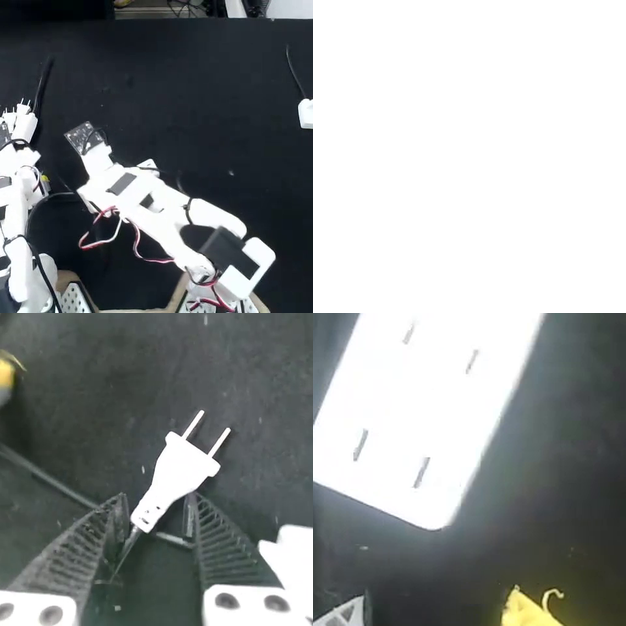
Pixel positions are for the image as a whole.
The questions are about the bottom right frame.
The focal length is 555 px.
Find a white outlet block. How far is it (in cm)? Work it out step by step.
Position in the image: (423, 388)
Edge pixels: (348, 343), (504, 410)
Apparent size = √((504 - 348)² + (410 - 343)²) = 170 px
Actual size ≈ 3.0 cm
Depth = focal length × actual size / apparent size = 555 × 3.0 / 170 = 9.8 cm
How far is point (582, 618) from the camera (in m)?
0.131
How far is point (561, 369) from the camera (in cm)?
12.1
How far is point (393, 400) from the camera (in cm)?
9.8
